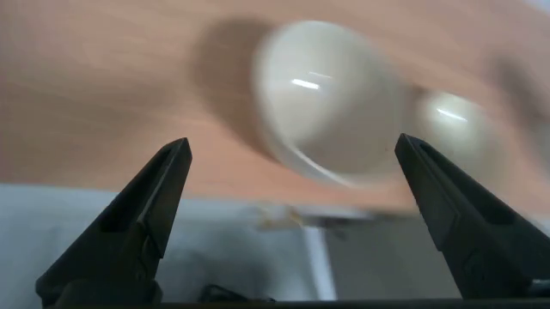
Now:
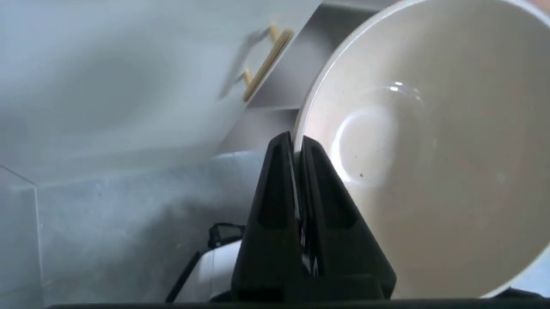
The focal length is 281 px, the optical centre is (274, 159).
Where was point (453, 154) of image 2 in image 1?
out of view
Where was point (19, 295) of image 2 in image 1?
out of view
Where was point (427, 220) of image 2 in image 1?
out of view
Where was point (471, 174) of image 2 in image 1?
out of view
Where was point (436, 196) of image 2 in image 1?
out of view
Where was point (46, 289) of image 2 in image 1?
out of view
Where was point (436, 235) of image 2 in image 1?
out of view
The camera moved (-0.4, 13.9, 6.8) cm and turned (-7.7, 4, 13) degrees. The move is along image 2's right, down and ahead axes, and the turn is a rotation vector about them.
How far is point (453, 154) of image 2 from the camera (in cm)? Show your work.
Same point in image 1: out of view, so can't triangulate
Estimated depth ≈ 17.1 cm
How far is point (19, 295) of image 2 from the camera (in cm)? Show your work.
Same point in image 1: out of view, so can't triangulate
Estimated depth ≈ 54.8 cm
